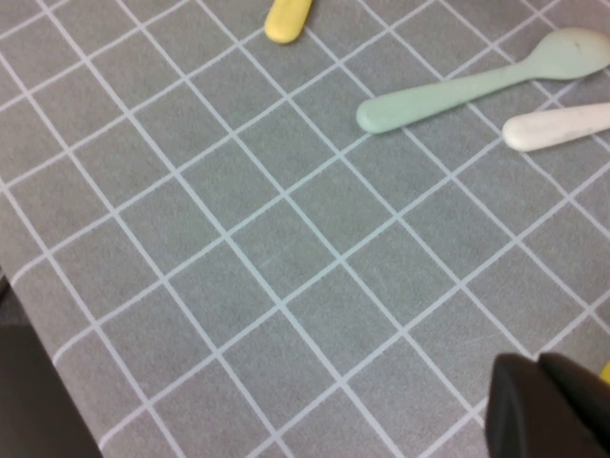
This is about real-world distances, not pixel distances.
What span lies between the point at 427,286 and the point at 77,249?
0.184 m

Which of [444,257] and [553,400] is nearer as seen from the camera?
[553,400]

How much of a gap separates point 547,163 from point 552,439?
26.6 cm

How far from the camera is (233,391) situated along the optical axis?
0.916ft

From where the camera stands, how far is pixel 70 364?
286mm

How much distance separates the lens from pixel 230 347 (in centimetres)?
28.7

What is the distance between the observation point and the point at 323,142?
0.328 metres

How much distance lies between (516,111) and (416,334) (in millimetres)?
145

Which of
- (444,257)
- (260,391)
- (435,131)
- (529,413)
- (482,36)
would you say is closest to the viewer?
(529,413)

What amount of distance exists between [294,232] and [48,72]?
7.13 inches

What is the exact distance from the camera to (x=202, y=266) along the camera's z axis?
302 millimetres

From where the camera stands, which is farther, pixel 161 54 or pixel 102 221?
pixel 161 54

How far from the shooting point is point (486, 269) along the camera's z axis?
0.298 metres

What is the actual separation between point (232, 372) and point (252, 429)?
0.093ft

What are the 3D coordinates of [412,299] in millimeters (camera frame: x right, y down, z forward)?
(55, 29, 294)

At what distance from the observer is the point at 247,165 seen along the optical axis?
1.061 ft

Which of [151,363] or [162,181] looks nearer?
[151,363]

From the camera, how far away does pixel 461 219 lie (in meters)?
0.309

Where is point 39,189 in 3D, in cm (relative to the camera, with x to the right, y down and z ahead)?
(-14.5, -2.9, 32.0)

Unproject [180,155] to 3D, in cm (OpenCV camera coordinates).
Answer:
(-6.9, -4.9, 32.7)

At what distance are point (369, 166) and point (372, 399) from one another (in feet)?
0.412

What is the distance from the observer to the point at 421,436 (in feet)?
0.886

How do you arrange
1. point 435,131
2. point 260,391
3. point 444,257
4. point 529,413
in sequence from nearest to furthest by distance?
point 529,413, point 260,391, point 444,257, point 435,131
